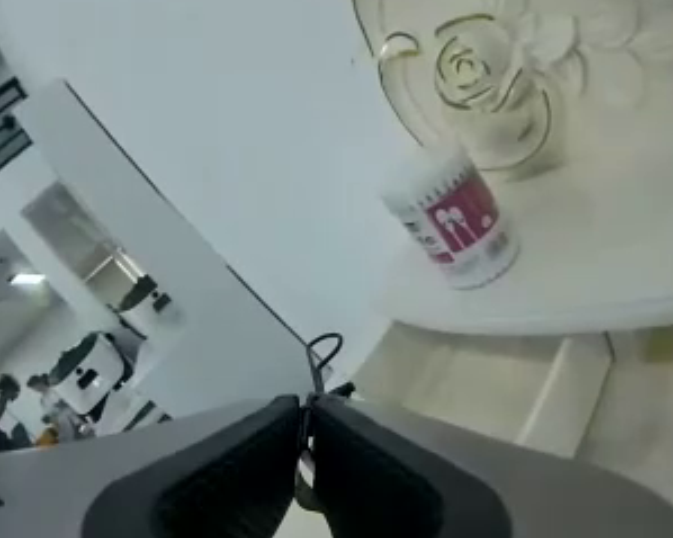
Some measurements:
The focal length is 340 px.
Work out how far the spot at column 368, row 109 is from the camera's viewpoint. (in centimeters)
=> approx. 29.9 centimeters
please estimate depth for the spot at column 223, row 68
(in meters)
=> approx. 0.385 meters
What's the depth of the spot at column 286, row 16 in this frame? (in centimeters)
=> approx. 26.4 centimeters
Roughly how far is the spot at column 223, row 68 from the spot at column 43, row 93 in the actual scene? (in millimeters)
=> approx. 1212 millimeters
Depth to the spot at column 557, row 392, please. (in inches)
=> approx. 5.5 inches
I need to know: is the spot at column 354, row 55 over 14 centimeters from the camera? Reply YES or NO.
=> YES
